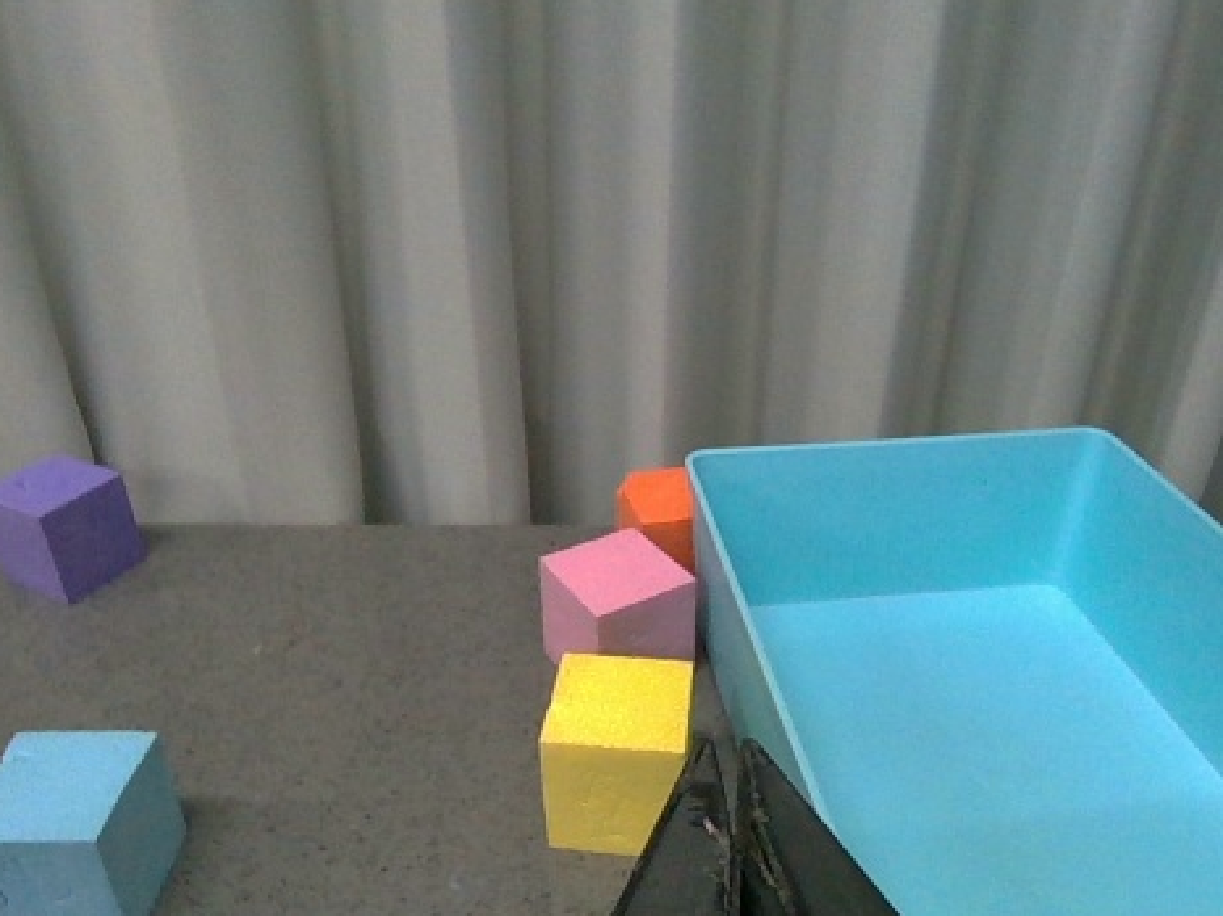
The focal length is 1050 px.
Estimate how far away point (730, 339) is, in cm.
68.7
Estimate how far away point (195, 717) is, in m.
0.528
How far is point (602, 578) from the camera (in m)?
0.519
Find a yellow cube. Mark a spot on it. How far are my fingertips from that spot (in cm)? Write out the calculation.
Where the fingertips would meet: pixel (695, 767), depth ≈ 10.0 cm
Yellow cube: pixel (615, 730), depth ≈ 42.1 cm
Forward = object depth − fingertip depth = 42.1 − 10.0 = 32.1 cm
Right of the fingertips ≈ -0.7 cm
Down from the fingertips ≈ 5.7 cm
Distance = √(forward² + right² + down²) = √(32.1² + (-0.7)² + 5.7²) = 32.6 cm
